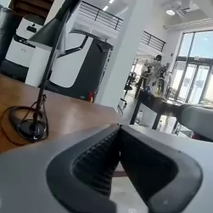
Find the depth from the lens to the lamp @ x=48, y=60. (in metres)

0.35

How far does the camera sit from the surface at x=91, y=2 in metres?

5.35

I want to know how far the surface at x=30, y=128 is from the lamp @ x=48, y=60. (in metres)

0.23

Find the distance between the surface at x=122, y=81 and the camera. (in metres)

1.41

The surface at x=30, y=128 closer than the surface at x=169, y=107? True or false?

True.

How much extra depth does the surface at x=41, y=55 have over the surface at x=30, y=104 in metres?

0.72

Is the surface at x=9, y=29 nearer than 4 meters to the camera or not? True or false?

True.

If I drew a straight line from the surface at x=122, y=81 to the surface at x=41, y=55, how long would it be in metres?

0.98

